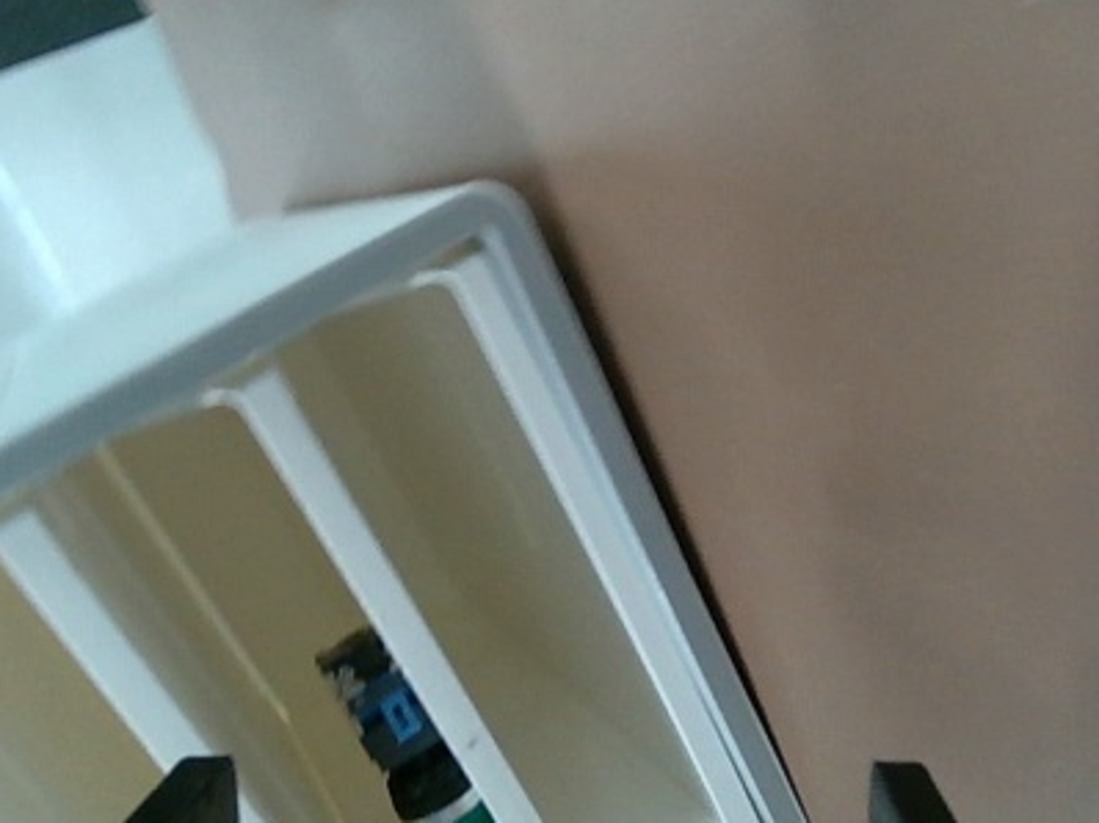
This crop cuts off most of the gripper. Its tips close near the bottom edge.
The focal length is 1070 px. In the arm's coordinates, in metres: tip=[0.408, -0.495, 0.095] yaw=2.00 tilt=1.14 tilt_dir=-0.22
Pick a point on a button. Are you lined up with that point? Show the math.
Button: at (415, 752)
Going straight down, the gripper lands at: (994, 478)
Offset right in the image ≈ -0.094 m
Offset up in the image ≈ -0.168 m
Image right, in the arm's axes = (cos(yaw), sin(yaw)) = (cos(2.00), sin(2.00)) = (-0.416, 0.909)
Image up, in the arm's axes = (-sin(yaw), cos(yaw)) = (-0.909, -0.416)
Move = offset right × image right + offset up × image up = -0.094 × (-0.416, 0.909) + (-0.168) × (-0.909, -0.416) = (0.192, -0.016) m
Target = tip + move = (0.408, -0.495) + (0.192, -0.016) = (0.600, -0.511) m
Length of the move = √(0.192² + (-0.016)²) = 0.193 m
Lined up (within 0.02 m)? 0.193 ≥ 0.02, so no
